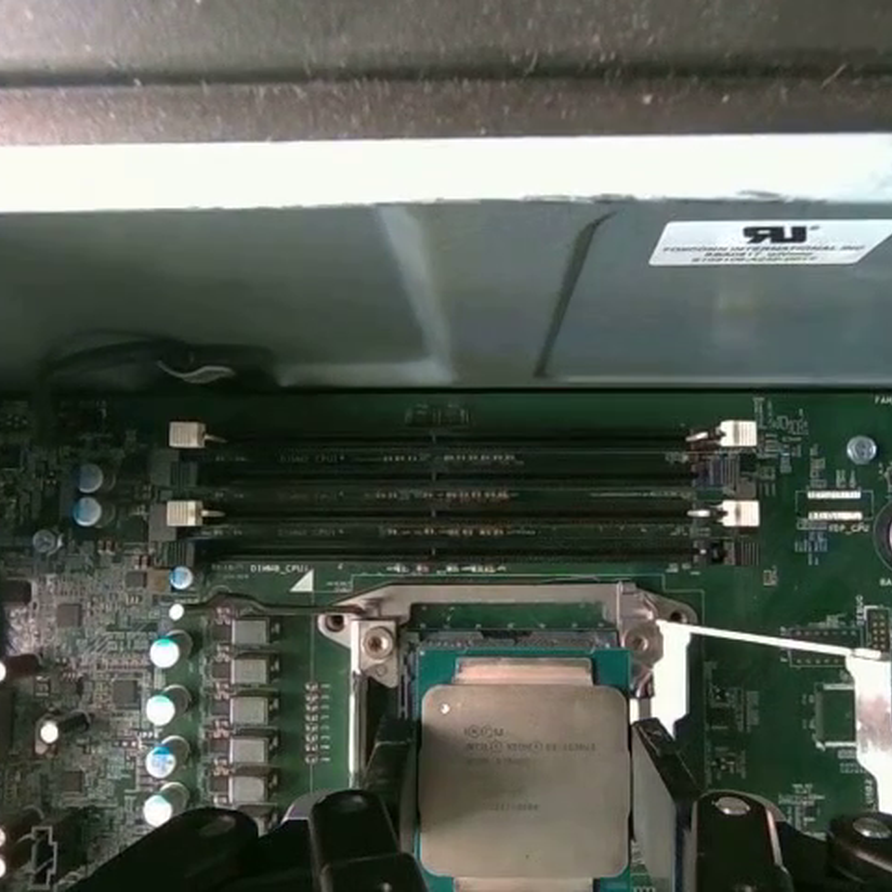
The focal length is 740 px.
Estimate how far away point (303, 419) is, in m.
0.207
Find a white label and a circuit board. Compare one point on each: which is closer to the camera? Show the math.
White label: pixel (694, 242), depth ≈ 9.9 cm
Circuit board: pixel (322, 500), depth ≈ 20.4 cm
Depths: 9.9 < 20.4
Answer: white label
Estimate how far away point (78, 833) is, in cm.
19.8
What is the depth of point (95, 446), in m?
0.207
